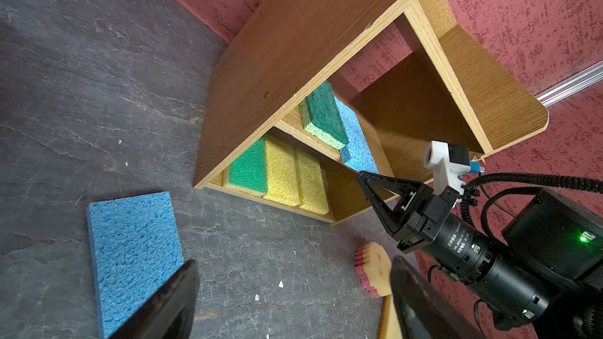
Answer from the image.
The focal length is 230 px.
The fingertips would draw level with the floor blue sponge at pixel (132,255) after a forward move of 0.099 m.
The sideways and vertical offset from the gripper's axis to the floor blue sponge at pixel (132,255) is 0.160 m left and 0.114 m down.
